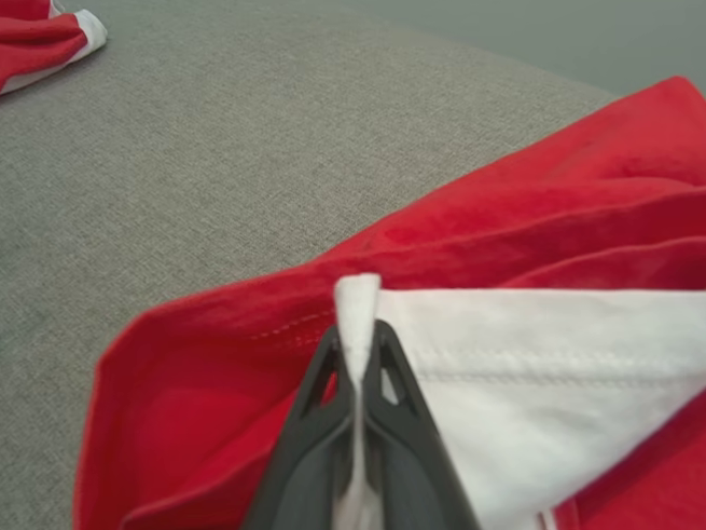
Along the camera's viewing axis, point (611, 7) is 55.4 cm out.
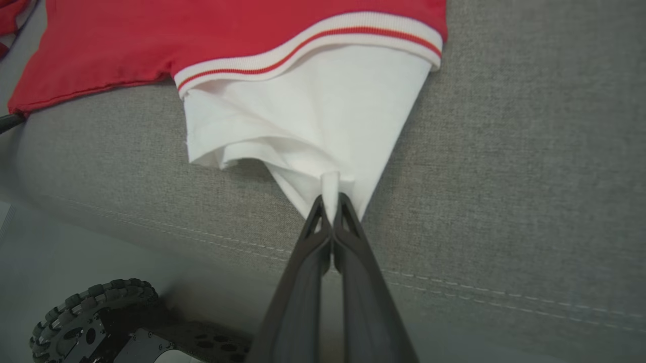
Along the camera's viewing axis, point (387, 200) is 12.6 cm out.
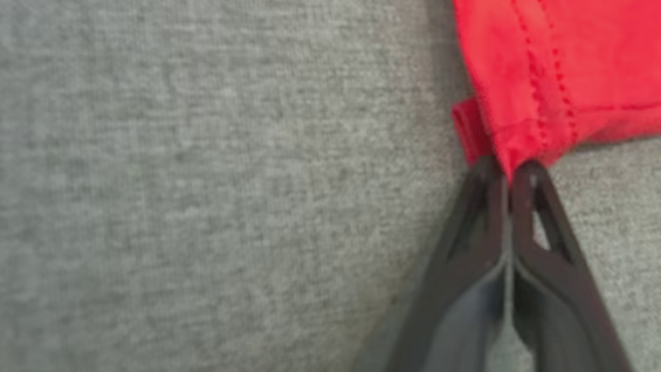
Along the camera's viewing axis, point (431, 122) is 9.5 cm out.
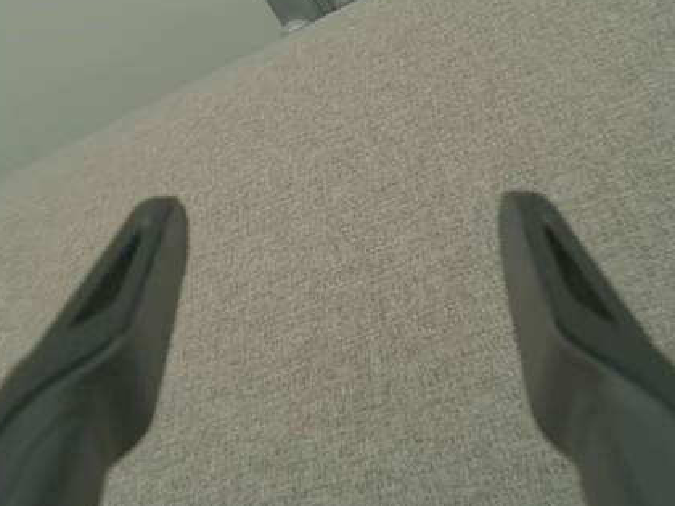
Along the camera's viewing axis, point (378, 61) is 36.5 cm out.
